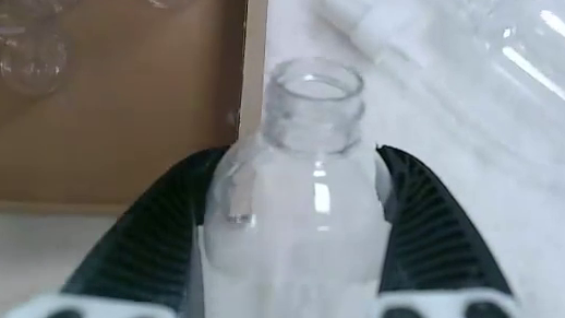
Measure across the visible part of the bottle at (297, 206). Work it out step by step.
Real span ≈ 4.0 cm
Endpoints: (206, 206), (382, 206)
Apparent span = 382 - 206 = 176 px
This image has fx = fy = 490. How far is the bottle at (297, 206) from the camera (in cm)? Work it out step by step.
Distance from the camera = focal length · real span / apparent span = 490 · 4.0 / 176 = 11.1 cm
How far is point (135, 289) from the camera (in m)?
0.084
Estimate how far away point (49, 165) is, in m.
0.256
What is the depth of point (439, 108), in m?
0.233
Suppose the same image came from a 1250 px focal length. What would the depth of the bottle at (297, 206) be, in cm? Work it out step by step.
Distance from the camera = focal length · real span / apparent span = 1250 · 4.0 / 176 = 28.4 cm
